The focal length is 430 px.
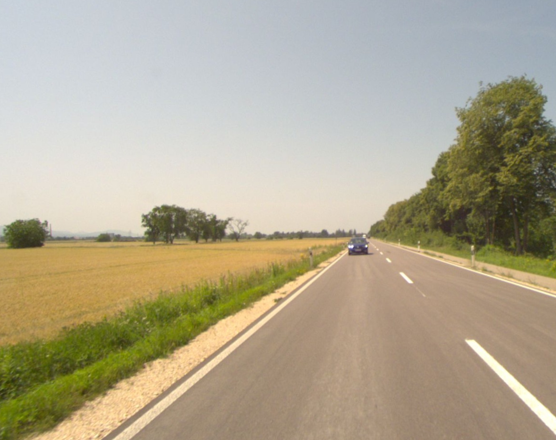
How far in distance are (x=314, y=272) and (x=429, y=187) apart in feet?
144

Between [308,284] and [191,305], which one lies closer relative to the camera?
[191,305]

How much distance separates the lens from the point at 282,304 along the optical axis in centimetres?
1124

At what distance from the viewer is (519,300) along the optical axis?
1008 centimetres

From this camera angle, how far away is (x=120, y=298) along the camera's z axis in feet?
60.3

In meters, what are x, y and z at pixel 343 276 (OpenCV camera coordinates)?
(2.84, 2.36, 17.64)

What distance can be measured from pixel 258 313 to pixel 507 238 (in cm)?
4737

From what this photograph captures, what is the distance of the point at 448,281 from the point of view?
14665 mm

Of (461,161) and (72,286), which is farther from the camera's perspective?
(461,161)

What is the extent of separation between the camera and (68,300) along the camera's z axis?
18.7 m

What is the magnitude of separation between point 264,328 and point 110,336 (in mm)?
2610

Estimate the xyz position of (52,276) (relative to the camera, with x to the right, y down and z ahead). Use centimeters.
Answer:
(-1350, 365, 3050)

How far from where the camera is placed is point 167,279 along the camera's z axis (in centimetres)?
2621

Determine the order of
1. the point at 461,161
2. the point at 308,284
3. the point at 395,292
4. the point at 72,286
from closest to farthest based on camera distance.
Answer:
the point at 395,292 → the point at 308,284 → the point at 72,286 → the point at 461,161

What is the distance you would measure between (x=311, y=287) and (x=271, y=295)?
5.61 feet

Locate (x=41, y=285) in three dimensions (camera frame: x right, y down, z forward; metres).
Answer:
(-11.60, 3.46, 25.07)

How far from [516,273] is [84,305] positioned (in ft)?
61.7

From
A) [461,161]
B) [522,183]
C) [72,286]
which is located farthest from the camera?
[461,161]

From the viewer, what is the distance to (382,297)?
36.7 feet

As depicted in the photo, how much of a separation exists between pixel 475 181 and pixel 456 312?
97.4ft

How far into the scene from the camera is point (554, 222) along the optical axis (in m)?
29.8

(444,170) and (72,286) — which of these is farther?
(444,170)

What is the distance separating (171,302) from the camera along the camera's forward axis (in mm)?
11316
